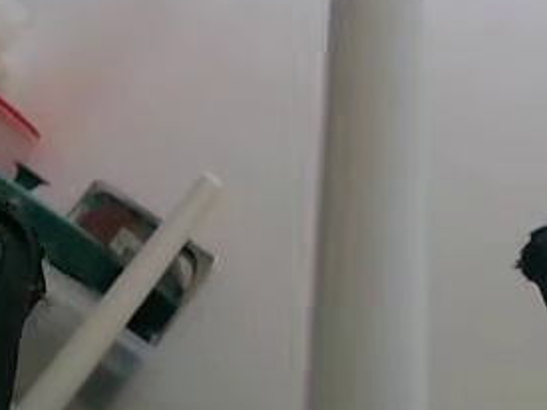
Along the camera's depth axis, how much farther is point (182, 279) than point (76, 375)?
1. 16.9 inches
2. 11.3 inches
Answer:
2.
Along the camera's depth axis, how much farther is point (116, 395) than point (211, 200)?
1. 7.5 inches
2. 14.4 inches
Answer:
1.
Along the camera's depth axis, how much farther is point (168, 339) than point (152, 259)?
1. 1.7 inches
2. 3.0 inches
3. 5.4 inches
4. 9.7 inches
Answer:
4.
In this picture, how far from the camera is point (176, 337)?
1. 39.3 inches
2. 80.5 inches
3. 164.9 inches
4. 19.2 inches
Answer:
1.
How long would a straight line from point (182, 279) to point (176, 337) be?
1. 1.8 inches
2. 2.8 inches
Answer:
2.
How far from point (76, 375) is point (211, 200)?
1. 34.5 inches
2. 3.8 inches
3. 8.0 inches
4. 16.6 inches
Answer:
3.
